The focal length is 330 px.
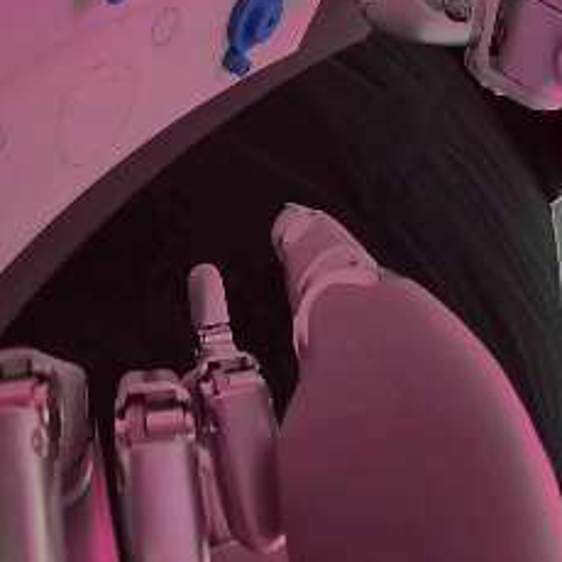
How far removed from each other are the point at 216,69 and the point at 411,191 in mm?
985

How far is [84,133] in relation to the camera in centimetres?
18.8

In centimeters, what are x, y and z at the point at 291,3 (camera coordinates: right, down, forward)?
(0.9, -23.9, 31.5)

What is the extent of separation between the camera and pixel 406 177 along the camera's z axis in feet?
3.706

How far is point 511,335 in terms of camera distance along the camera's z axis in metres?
1.198

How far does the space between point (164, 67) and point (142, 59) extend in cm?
2.9

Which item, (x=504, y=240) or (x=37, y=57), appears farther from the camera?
(x=504, y=240)

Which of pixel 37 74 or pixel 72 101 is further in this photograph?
pixel 72 101

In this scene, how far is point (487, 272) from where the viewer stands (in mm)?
1238

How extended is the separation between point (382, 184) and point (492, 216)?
824mm

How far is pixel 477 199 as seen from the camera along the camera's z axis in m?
1.405

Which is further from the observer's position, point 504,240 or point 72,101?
point 504,240

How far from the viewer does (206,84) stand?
0.291 meters

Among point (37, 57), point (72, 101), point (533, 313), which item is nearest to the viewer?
point (37, 57)

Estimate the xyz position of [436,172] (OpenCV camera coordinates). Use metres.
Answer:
(0.635, -0.377, 1.267)

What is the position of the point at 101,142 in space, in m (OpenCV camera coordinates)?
(-0.127, -0.081, 0.211)

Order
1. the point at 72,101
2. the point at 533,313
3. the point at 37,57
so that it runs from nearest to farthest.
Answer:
the point at 37,57, the point at 72,101, the point at 533,313

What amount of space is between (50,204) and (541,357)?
1.828m

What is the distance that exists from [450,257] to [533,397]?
2.222 ft

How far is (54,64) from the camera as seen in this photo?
0.437ft

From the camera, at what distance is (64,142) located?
0.175 meters

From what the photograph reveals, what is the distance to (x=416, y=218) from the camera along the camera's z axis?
1079 mm

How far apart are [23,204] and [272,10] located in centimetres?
22.6
